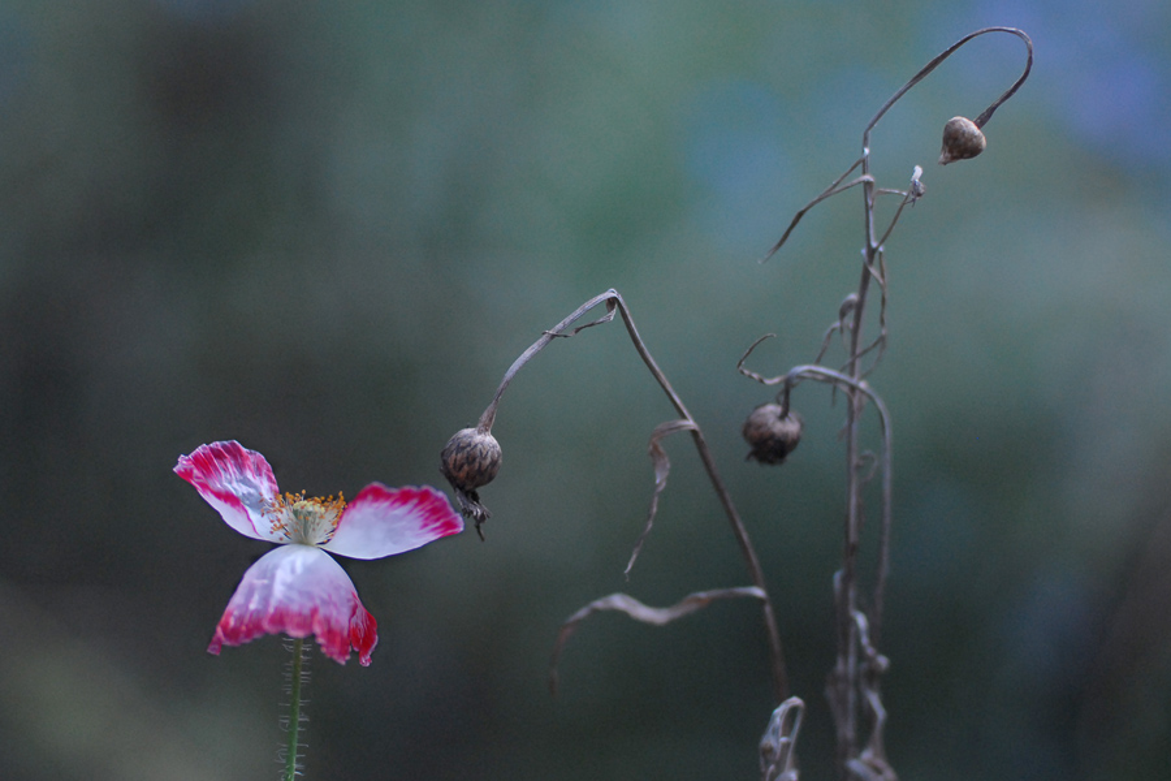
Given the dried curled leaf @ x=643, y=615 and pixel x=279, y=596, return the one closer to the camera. pixel x=279, y=596
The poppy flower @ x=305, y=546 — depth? 10.4 inches
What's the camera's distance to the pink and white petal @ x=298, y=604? 9.3 inches
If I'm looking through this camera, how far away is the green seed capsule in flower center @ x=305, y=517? 10.7 inches
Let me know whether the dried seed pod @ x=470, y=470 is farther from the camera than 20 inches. no
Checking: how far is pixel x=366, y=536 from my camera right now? 10.1 inches
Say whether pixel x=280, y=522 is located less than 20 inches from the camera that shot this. yes
